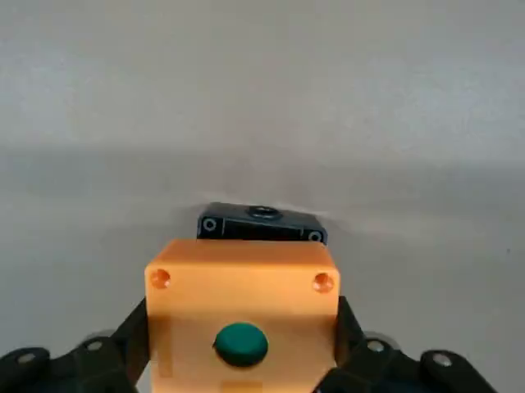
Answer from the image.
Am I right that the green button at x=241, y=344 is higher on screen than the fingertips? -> No.
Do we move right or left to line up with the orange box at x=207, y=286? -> Left.
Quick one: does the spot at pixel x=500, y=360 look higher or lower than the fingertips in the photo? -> Lower.
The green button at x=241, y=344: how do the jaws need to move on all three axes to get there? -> Left: 0 centimeters / down: 0 centimeters / back: 3 centimeters.
